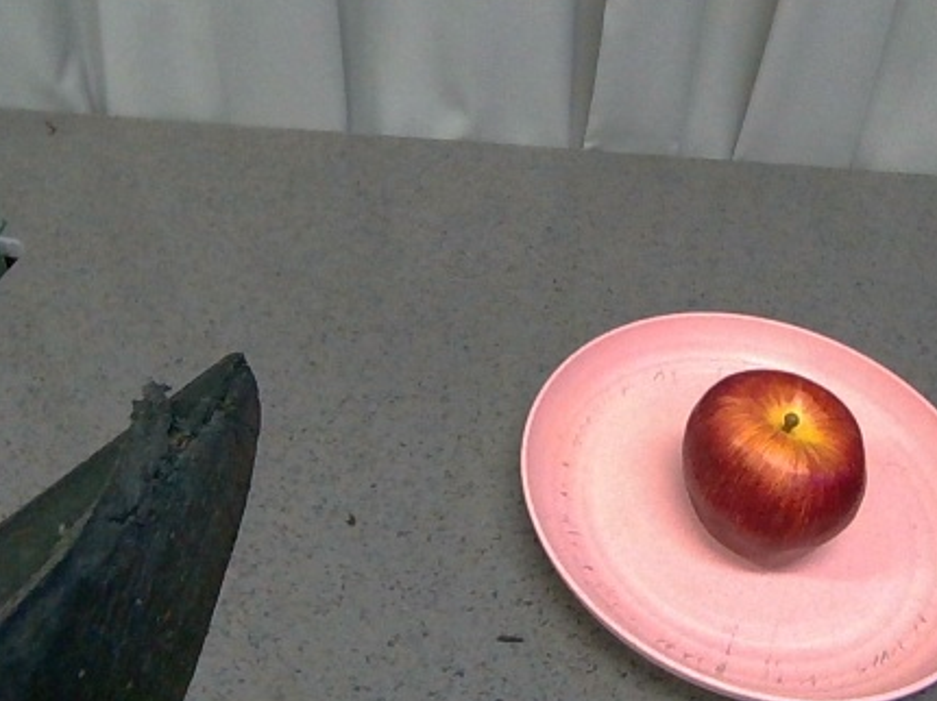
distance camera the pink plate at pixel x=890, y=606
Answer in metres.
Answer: Roughly 0.382 metres
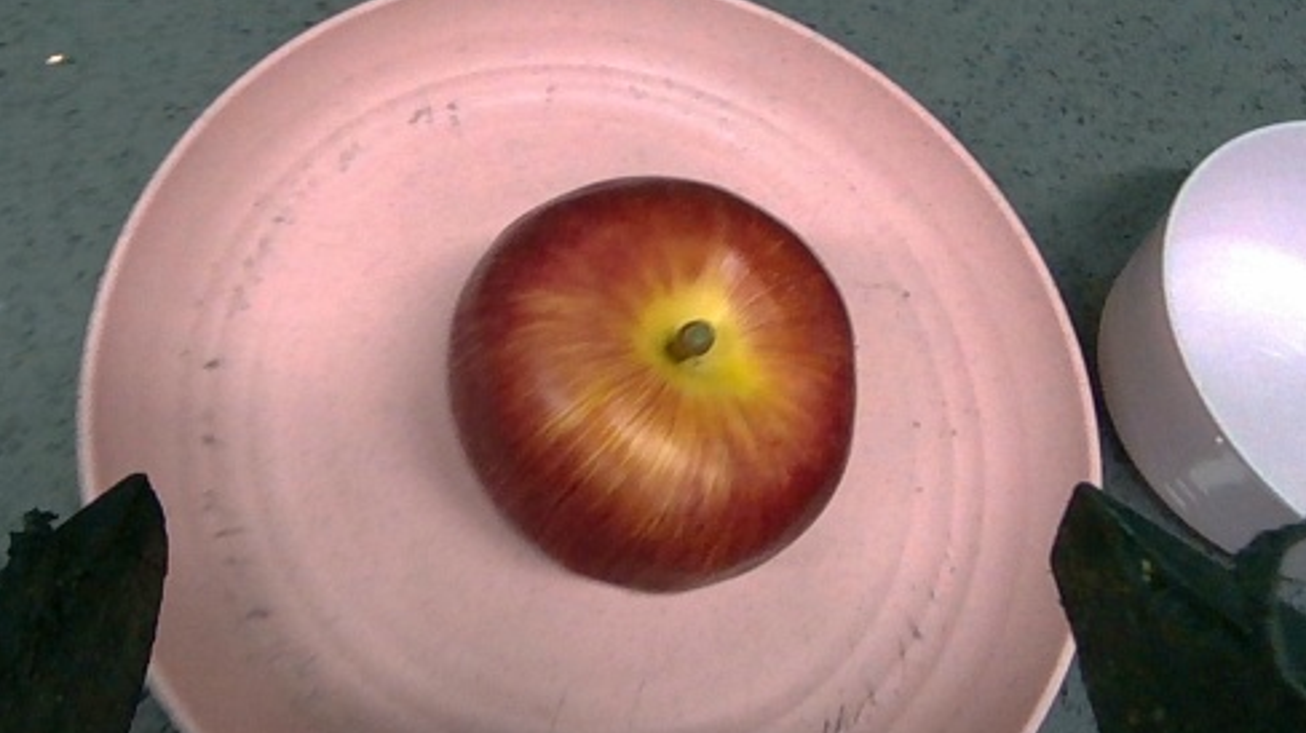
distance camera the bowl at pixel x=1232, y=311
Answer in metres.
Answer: Roughly 0.291 metres
